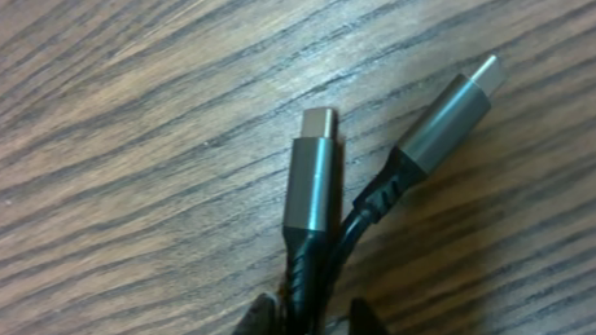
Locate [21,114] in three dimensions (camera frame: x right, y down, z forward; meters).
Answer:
(-0.076, -0.015, 0.119)

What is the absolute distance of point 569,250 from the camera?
3.60 inches

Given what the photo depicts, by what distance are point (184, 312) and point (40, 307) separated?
4.5cm

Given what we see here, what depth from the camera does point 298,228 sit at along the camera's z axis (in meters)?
0.095

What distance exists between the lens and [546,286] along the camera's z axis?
93 millimetres

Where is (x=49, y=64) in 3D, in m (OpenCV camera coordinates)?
(-0.066, -0.028, 0.116)

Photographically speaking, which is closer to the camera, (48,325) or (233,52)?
(233,52)

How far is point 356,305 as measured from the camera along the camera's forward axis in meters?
0.086

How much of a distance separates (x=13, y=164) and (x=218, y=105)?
63mm

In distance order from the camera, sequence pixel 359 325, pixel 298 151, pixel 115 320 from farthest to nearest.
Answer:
pixel 115 320, pixel 298 151, pixel 359 325

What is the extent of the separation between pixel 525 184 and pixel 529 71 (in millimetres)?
25

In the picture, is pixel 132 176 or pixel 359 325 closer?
pixel 359 325

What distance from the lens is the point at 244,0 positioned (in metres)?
0.102

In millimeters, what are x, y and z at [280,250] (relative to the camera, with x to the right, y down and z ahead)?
(-4, 21, 107)

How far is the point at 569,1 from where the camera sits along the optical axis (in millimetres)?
86

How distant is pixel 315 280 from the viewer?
0.310 feet

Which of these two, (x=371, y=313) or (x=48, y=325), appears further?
(x=48, y=325)

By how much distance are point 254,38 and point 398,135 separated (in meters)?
0.042

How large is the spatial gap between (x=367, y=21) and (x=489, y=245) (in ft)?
0.194

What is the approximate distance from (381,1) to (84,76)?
79 millimetres

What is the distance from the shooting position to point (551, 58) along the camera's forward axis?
88 mm

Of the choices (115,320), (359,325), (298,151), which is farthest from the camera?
(115,320)

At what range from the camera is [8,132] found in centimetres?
12.1
